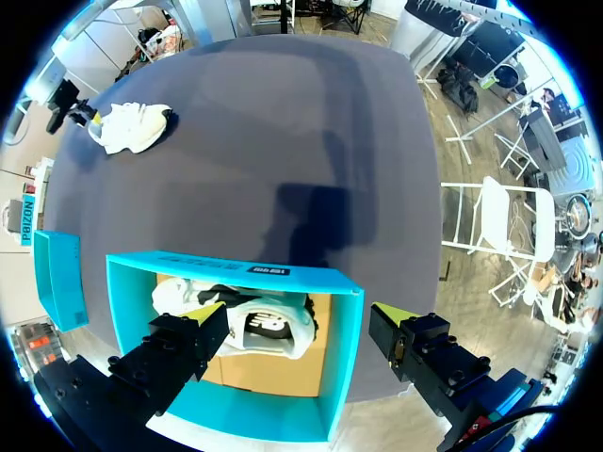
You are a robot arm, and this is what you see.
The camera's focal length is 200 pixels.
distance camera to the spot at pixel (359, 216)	347 millimeters
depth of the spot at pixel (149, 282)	308 millimeters
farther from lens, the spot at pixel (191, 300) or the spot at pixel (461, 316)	the spot at pixel (461, 316)
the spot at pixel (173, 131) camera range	350 millimeters
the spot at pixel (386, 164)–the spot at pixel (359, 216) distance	124 millimeters
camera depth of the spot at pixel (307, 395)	319 millimeters
